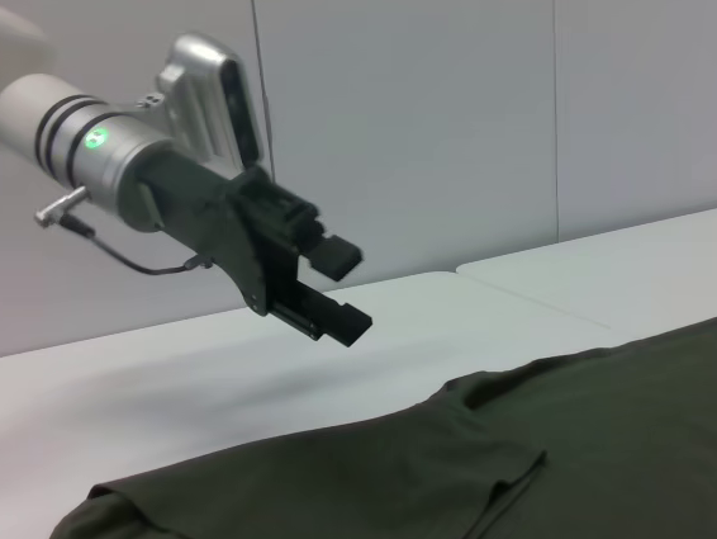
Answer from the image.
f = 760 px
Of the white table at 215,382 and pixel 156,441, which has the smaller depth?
pixel 156,441
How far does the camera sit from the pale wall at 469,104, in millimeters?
about 939 mm
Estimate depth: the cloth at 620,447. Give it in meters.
about 0.470 m
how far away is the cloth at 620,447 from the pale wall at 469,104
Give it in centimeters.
about 56.3 cm
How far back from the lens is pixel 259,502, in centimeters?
about 44.3 cm
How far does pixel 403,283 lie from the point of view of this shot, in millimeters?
about 910 mm
